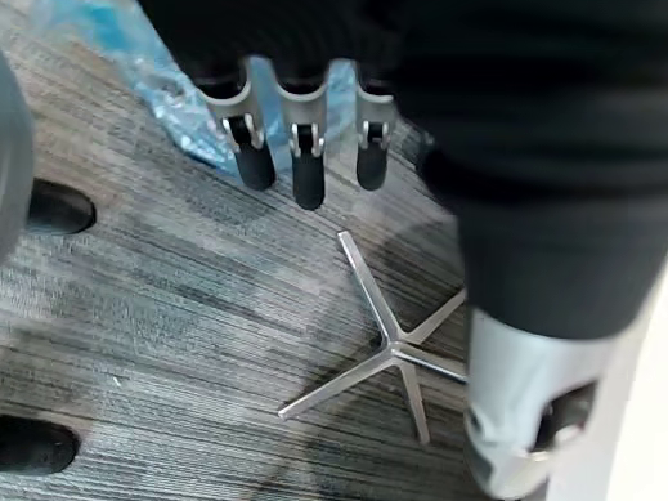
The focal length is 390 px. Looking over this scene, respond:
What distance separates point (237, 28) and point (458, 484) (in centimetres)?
95.1

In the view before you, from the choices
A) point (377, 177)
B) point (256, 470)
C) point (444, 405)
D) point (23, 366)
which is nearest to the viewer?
point (377, 177)

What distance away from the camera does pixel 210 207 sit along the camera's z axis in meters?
0.581

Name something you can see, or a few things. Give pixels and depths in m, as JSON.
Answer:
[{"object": "blue bag", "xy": [90, 4], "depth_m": 0.272}]

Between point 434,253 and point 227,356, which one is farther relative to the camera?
point 434,253

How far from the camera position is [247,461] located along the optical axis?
608 millimetres

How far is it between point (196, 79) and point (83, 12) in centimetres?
22.9

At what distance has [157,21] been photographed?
0.238 ft

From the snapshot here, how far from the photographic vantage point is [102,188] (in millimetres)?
525

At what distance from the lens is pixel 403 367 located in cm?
67.0

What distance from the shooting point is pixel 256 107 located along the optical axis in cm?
14.6

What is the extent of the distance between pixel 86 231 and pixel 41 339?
14.6cm

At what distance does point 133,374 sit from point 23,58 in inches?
16.29

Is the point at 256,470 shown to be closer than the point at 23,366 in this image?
No

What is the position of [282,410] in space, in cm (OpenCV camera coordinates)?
(-8.3, 26.1, 62.7)

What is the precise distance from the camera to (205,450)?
0.581 meters

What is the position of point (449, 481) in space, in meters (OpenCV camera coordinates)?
(0.245, 0.486, 0.788)

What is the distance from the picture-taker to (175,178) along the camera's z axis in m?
0.560
